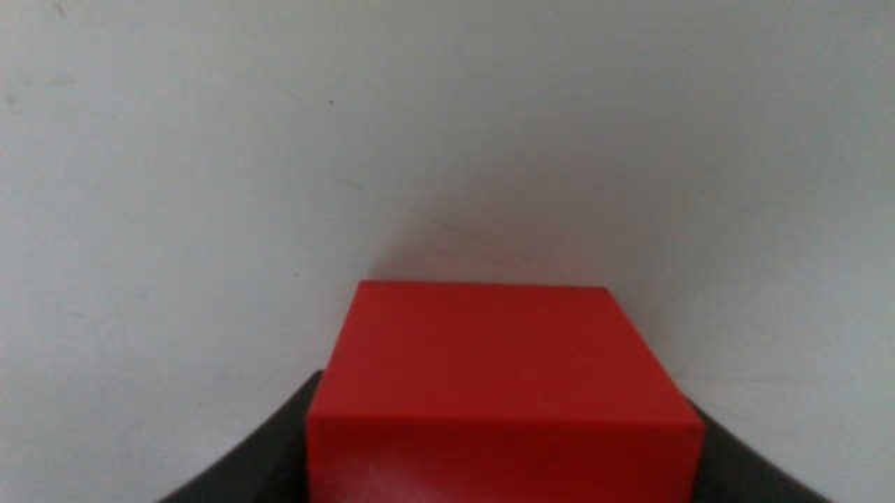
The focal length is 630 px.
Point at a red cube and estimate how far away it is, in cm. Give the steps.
Location: (498, 397)
Edges: (316, 391), (678, 391)
Span in the image = 678 - 316 = 362 px
Real span ≈ 5.0 cm
Depth = focal length * real span / span in the image = 630 * 5.0 / 362 = 8.7 cm
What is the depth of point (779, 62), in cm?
11.3
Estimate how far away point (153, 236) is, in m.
0.121
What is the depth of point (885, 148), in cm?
11.6
